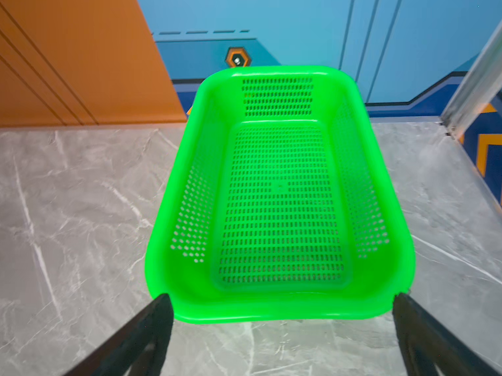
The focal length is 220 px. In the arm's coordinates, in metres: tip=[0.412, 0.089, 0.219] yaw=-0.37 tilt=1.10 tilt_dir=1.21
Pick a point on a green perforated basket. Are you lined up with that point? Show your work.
Green perforated basket: at (281, 237)
Where the gripper would land if lowered vertically: (285, 334)
Offset right in the image ≈ -0.004 m
Offset up in the image ≈ 0.112 m
Image right, in the arm's axes = (cos(yaw), sin(yaw)) = (cos(-0.37), sin(-0.37)) = (0.932, -0.362)
Image up, in the arm's axes = (-sin(yaw), cos(yaw)) = (0.362, 0.932)
Move = offset right × image right + offset up × image up = -0.004 × (0.932, -0.362) + 0.112 × (0.362, 0.932) = (0.037, 0.106) m
Target = tip + move = (0.412, 0.089) + (0.037, 0.106) = (0.449, 0.195) m
Length of the move = √(0.037² + 0.106²) = 0.112 m
Lined up (within 0.02 m)? 0.112 ≥ 0.02, so no
